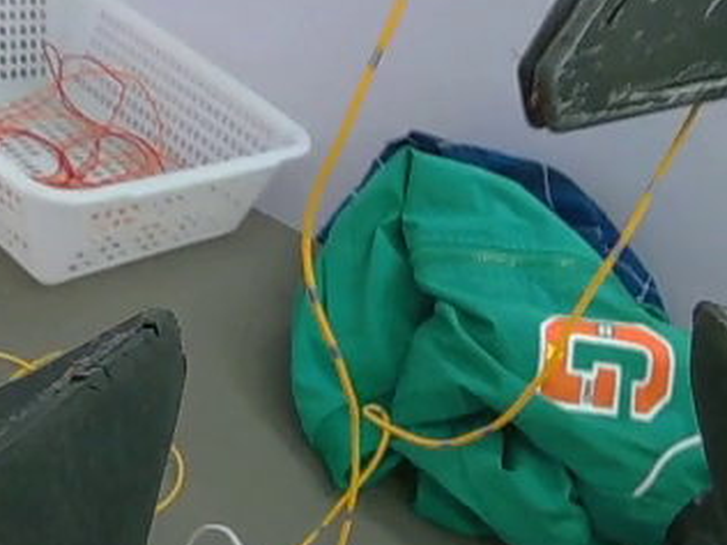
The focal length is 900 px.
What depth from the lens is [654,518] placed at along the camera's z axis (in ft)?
1.81

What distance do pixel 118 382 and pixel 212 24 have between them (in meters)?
0.77

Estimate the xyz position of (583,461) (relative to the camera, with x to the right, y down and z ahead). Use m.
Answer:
(0.134, 0.114, 0.547)

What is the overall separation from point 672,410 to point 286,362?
27.7cm

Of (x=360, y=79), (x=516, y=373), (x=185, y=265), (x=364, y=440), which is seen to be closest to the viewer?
(x=516, y=373)

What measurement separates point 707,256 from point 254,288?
375 millimetres

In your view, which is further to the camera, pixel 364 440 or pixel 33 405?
pixel 364 440

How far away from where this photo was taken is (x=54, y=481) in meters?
0.10

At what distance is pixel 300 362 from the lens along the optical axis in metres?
0.61

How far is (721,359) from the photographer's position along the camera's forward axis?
0.13m

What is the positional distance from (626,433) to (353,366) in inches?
7.12

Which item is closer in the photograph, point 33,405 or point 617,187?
point 33,405

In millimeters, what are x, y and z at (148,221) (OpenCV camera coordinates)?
(-158, -38, 677)

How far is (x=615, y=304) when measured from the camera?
59.9cm

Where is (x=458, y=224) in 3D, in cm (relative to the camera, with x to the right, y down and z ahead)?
(6.5, -3.3, 60.7)

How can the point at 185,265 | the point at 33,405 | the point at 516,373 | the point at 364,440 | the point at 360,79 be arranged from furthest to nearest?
the point at 360,79
the point at 185,265
the point at 364,440
the point at 516,373
the point at 33,405

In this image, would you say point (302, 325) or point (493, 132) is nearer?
point (302, 325)

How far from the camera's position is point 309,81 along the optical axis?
2.708ft

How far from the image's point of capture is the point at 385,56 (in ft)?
2.57

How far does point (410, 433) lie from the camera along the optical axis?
57.3 cm

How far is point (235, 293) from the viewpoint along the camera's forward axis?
72.8 cm

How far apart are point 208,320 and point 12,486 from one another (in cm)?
60.2

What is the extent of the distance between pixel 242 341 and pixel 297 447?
0.11 m
